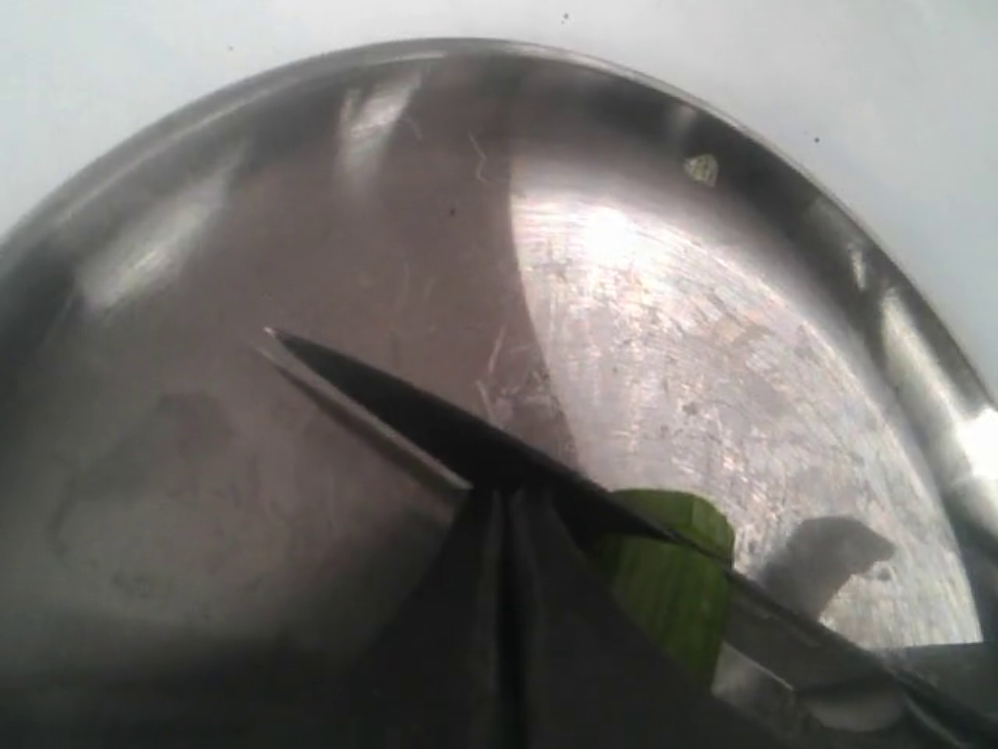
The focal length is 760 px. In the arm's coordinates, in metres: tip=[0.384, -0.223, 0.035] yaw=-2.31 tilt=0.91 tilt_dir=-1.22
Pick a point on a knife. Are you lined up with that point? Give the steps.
Knife: at (390, 409)
Where the gripper would land if lowered vertically: (452, 559)
Error right in the picture ≈ -0.015 m
Error up in the picture ≈ 0.024 m
Picture right, in the arm's axes = (cos(yaw), sin(yaw)) = (cos(-2.31), sin(-2.31)) = (-0.674, -0.739)
Picture up, in the arm's axes = (-sin(yaw), cos(yaw)) = (0.739, -0.674)
Move = error right · picture right + error up · picture up = -0.015 · (-0.674, -0.739) + 0.024 · (0.739, -0.674) = (0.028, -0.005) m
Goal = tip + move = (0.384, -0.223) + (0.028, -0.005) = (0.412, -0.228) m
Length of the move = √(0.028² + (-0.005)²) = 0.028 m
Lined up (within 0.02 m)? 0.028 ≥ 0.02, so no
